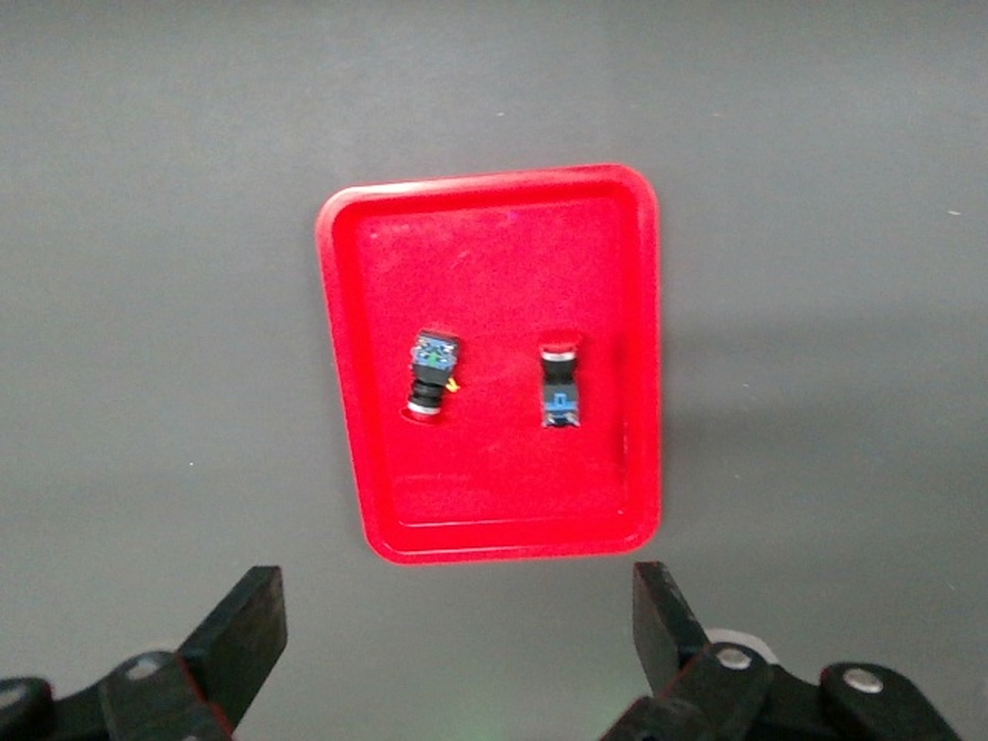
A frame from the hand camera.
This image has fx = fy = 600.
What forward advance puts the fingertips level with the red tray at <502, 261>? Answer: Approx. 347 mm
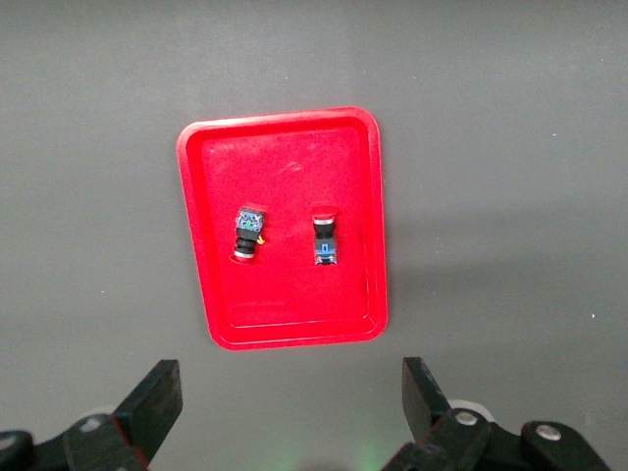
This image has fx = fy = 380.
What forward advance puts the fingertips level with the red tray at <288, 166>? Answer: Approx. 378 mm
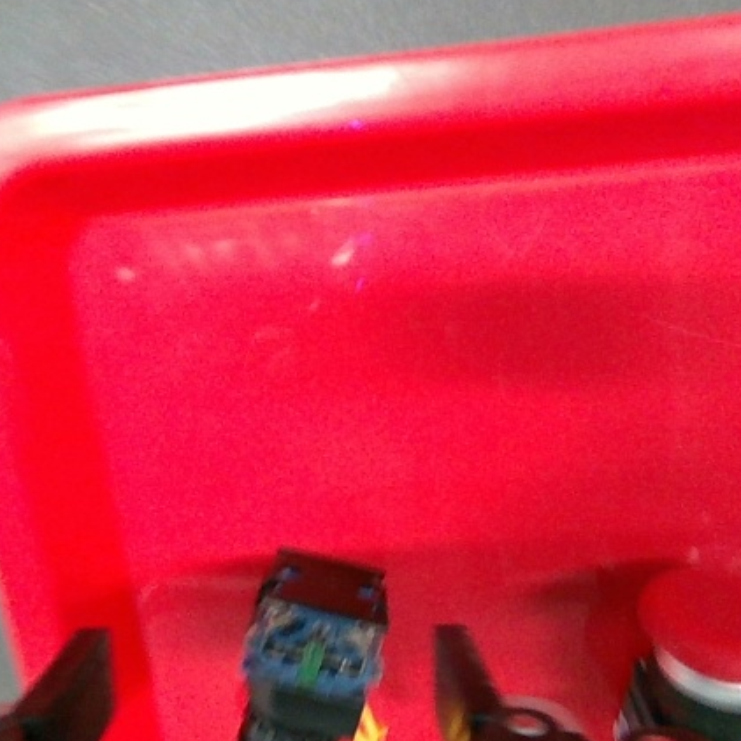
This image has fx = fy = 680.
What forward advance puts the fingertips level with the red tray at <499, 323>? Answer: Approx. 20 mm
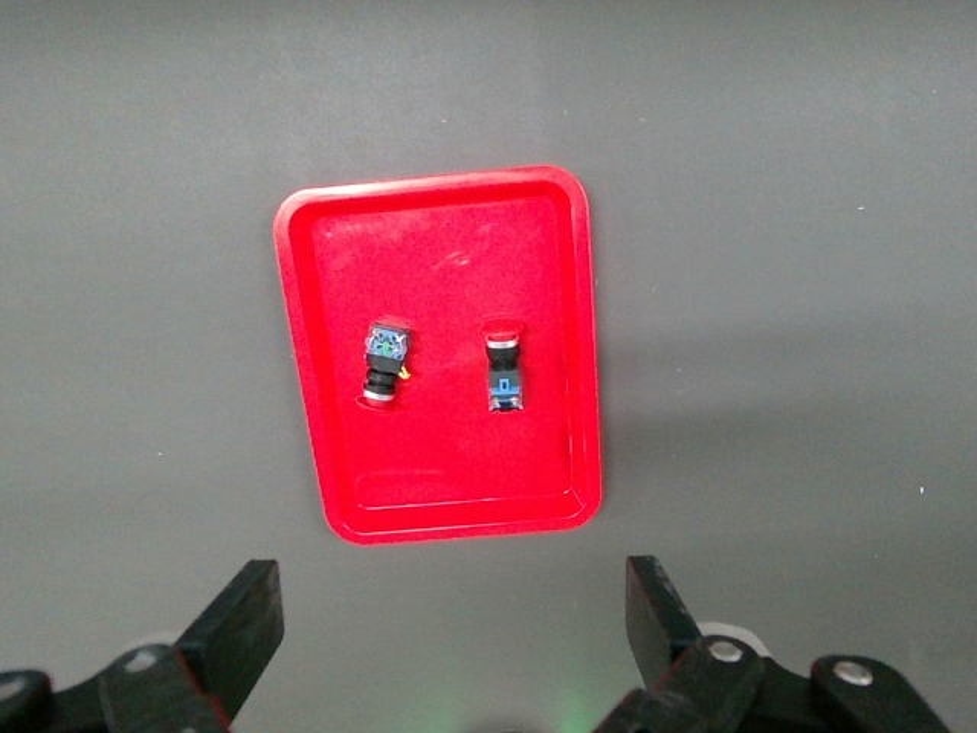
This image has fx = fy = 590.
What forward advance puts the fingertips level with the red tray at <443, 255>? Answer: Approx. 379 mm
